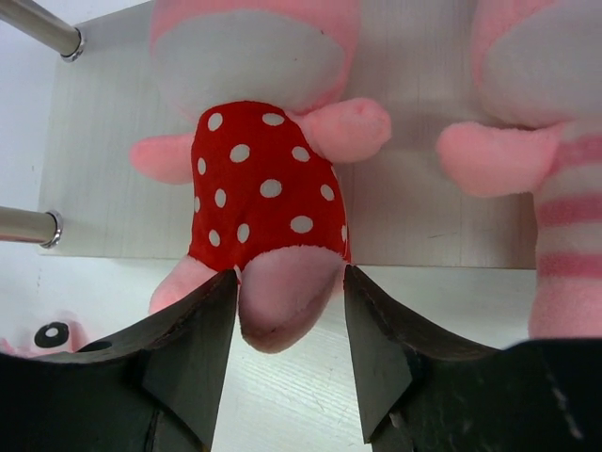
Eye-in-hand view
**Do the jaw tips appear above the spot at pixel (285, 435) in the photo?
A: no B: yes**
B

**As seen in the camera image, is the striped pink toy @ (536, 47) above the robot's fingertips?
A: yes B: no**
A

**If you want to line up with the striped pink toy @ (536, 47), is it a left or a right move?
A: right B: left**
A

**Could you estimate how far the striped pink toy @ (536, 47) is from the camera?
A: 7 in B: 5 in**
B

